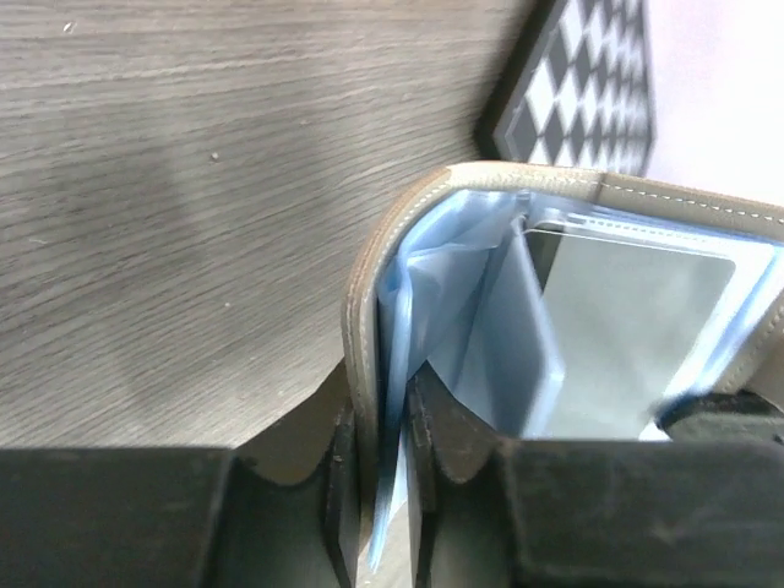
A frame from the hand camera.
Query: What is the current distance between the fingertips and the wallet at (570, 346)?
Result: 0.055 m
